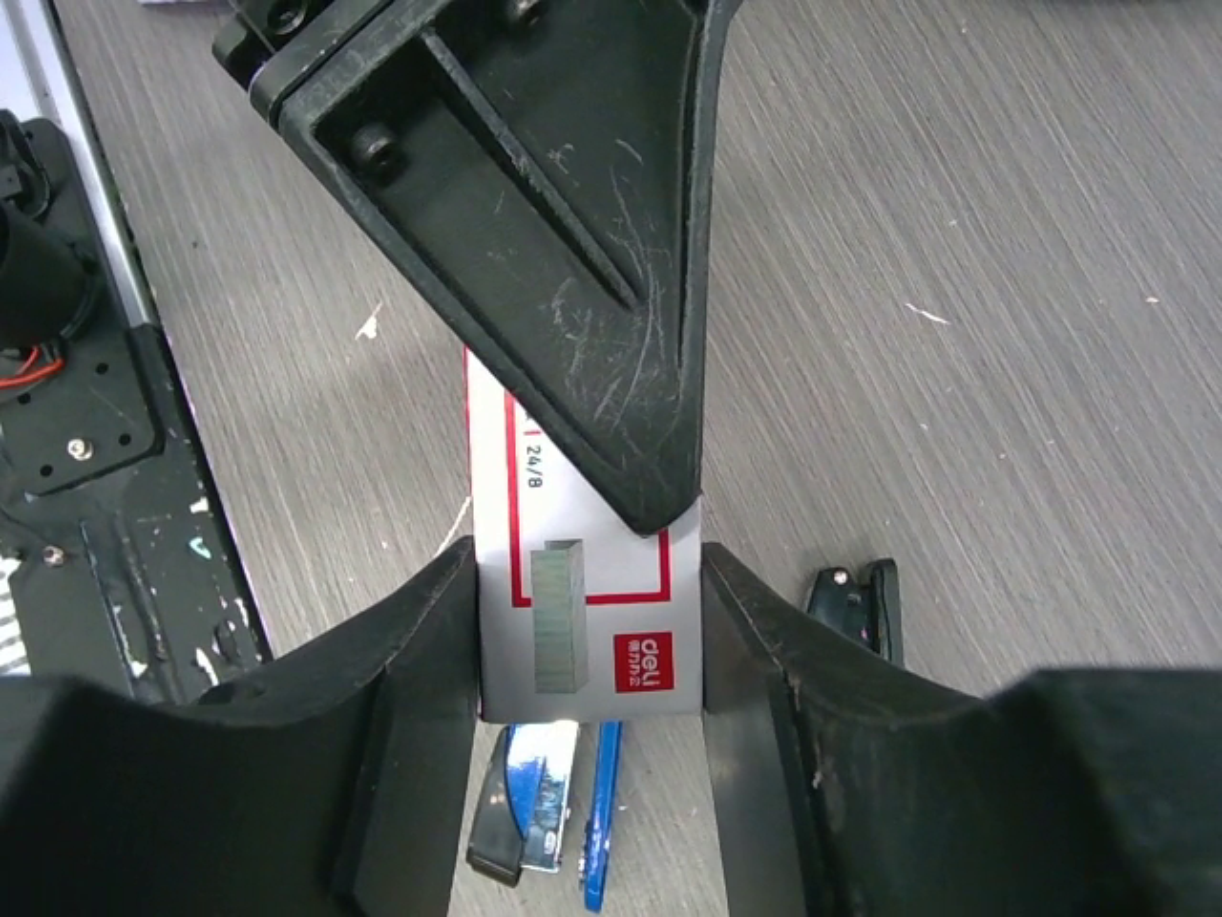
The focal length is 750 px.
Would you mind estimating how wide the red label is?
1.0cm.
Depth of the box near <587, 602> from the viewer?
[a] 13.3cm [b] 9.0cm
[a]
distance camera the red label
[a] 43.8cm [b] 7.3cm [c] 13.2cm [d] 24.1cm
[c]
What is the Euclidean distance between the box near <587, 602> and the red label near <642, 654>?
1.3cm.
